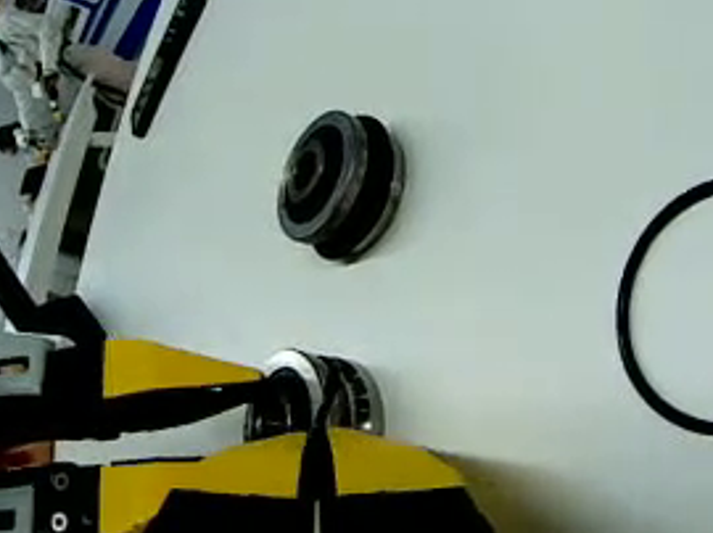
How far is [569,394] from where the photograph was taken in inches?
4.00

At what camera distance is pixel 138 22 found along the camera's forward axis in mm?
3271

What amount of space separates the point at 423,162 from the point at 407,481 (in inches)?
3.56

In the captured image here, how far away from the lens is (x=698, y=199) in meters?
0.09

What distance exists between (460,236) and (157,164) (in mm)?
356

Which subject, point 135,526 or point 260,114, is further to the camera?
point 260,114

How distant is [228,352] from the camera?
8.95 inches

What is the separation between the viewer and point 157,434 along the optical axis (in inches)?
10.86

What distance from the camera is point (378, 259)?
16.1cm

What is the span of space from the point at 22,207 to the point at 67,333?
4033 millimetres

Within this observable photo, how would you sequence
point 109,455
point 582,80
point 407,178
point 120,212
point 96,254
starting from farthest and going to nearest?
point 96,254, point 120,212, point 109,455, point 407,178, point 582,80

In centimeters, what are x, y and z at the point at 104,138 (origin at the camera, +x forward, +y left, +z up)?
(188.9, 93.9, 45.5)

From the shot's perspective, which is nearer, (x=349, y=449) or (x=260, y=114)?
(x=349, y=449)

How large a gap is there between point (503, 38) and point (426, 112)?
33 millimetres

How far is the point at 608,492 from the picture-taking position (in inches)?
3.49

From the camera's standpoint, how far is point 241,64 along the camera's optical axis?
316mm

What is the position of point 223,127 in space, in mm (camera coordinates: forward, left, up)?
(309, 77, 79)
